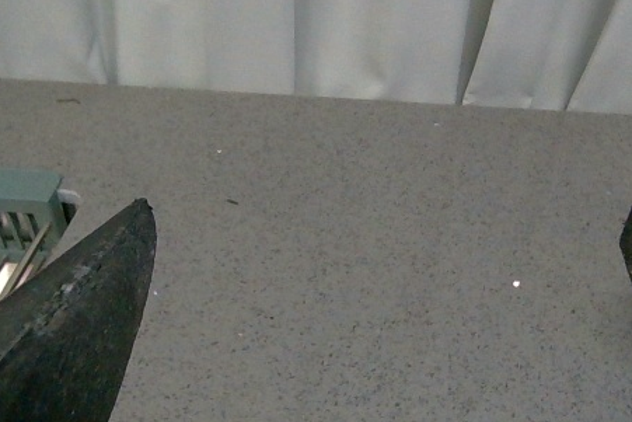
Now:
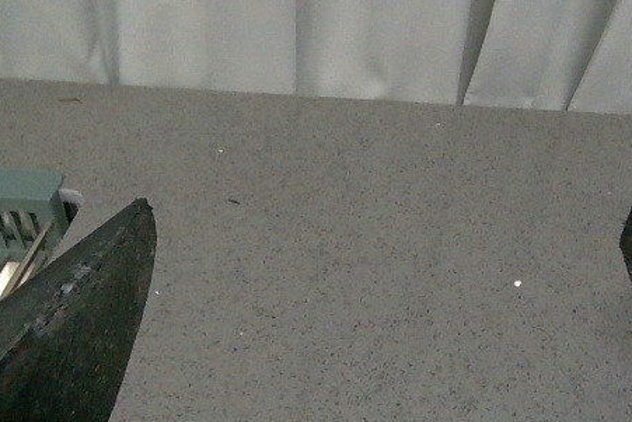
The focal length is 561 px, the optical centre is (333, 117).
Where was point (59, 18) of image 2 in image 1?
[57, 19]
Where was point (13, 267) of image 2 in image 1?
[11, 267]
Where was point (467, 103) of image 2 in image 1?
[466, 102]
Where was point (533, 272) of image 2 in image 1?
[532, 272]
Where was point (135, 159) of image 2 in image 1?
[133, 159]
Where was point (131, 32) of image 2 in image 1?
[129, 33]
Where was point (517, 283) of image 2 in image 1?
[516, 284]
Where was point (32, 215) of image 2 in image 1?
[31, 215]
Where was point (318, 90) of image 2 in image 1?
[317, 90]
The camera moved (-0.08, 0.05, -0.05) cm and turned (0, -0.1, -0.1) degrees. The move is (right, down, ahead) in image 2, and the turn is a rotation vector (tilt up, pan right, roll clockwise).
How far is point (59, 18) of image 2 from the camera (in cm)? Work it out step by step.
In image 1: (57, 19)
Lens distortion: small
With the camera's turn undone = (57, 19) rotated by (0, 0.1, 0.1) degrees = (58, 19)
Parallax in x = 58 − 59 = -1 px, too small to triangulate
Depth by eye ≈ 61.8 cm
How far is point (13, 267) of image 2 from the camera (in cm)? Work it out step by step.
In image 1: (11, 267)
Lens distortion: small
With the camera's turn undone = (11, 267) rotated by (0, 0.1, 0.1) degrees = (12, 266)
Parallax in x = 12 − 13 = -1 px, too small to triangulate
Depth by eye ≈ 46.8 cm
